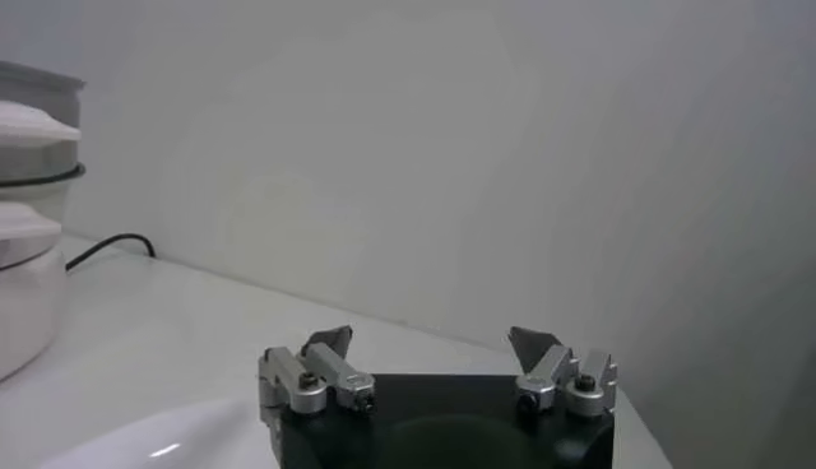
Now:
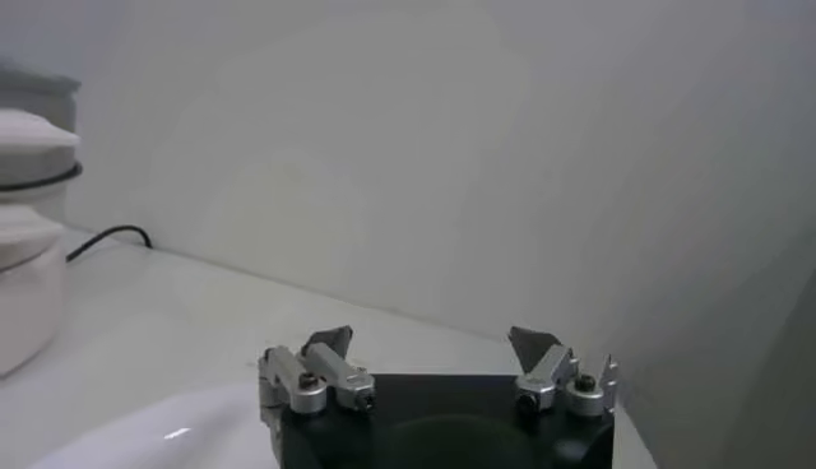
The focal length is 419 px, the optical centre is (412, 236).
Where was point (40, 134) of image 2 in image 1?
[38, 126]
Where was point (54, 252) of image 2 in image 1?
[54, 254]
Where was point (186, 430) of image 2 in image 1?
[184, 439]
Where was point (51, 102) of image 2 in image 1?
[53, 98]
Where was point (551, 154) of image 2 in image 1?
[561, 159]
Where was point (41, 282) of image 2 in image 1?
[38, 284]
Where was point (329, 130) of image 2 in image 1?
[335, 136]
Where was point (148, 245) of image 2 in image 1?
[152, 254]
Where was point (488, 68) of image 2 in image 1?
[496, 72]
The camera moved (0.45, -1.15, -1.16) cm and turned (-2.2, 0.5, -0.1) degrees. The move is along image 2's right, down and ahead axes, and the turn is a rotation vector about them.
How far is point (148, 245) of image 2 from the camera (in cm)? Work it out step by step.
Match in image 1: (152, 254)
Lens distortion: small
Corrected for the turn = (152, 254) rotated by (2.2, -0.5, 0.1) degrees = (147, 237)
Disparity in y = 237 - 245 = -8 px, too small to triangulate
Estimated depth ~ 59.9 cm
